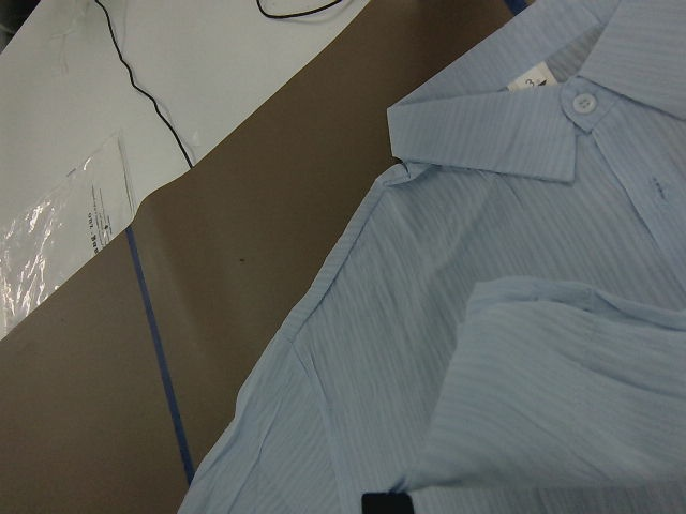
Q1. Can you estimate how far pixel (617,418) is from pixel (114,397)? (in centimeters) A rough figure will do.
A1. Approximately 43 centimeters.

Q2. Checking: how far is pixel (617,418) from my camera right now? (in centimeters) A rough figure will do.
A2. Roughly 23 centimeters.

Q3. Work out how far pixel (261,126) is from the camera's viewpoint. (in centimeters) A rough figure will do.
A3. I'd estimate 43 centimeters.

Q4. Which one's nearer, pixel (635,456) or pixel (70,20)?
A4. Pixel (635,456).

Q5. Say how far pixel (70,20) is from pixel (635,456). (in centimeters) A rough figure will do.
A5. ~102 centimeters

Q6. How much is the distance from pixel (60,426) to pixel (407,110)? (in centimeters) A rough figure will do.
A6. 47 centimeters

Q7. Give me the range from the camera to pixel (60,426). (in centimeters) A rough figure will do.
A7. Roughly 51 centimeters from the viewpoint.

